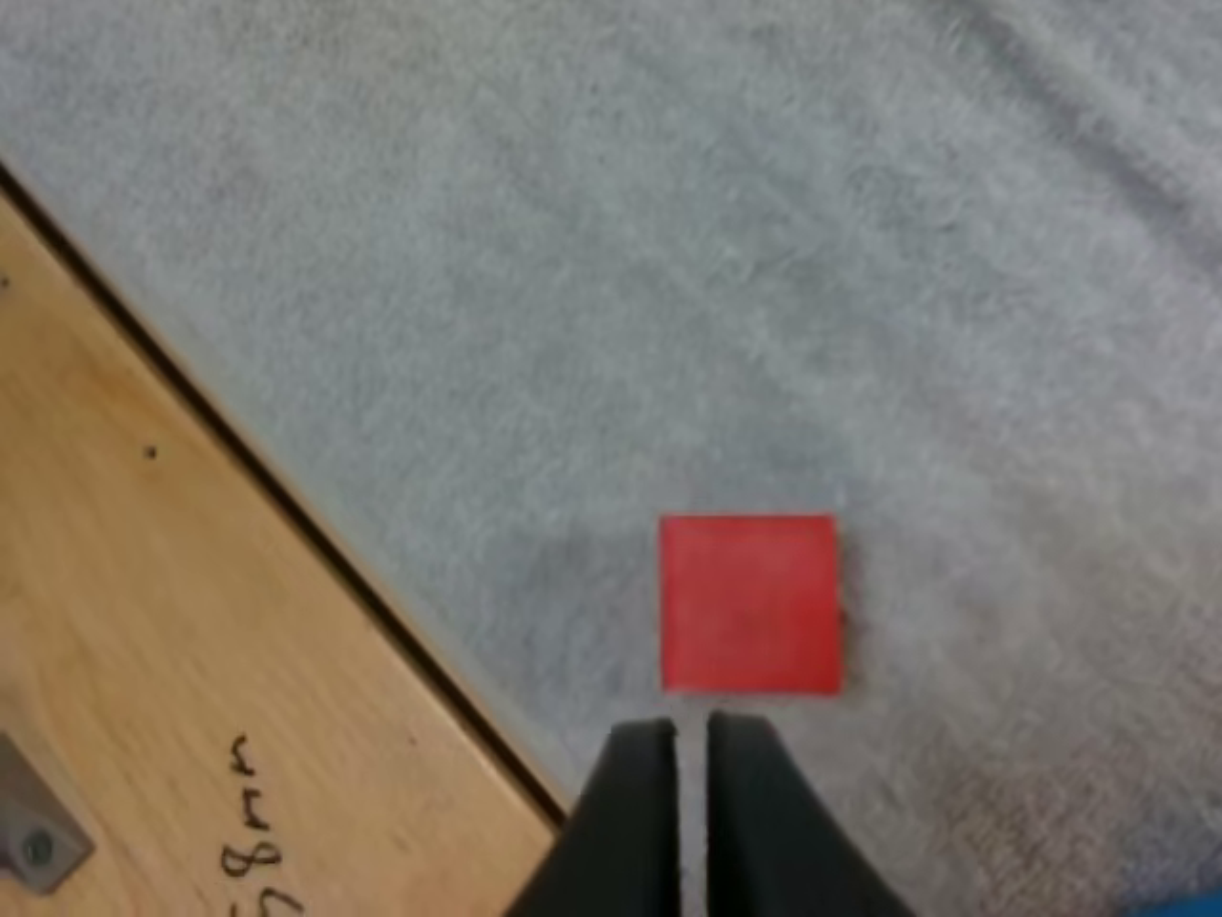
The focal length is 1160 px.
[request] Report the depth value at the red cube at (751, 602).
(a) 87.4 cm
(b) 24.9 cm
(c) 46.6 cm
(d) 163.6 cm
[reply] (b)
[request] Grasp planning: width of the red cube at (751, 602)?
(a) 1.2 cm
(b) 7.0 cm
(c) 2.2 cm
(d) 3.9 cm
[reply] (d)
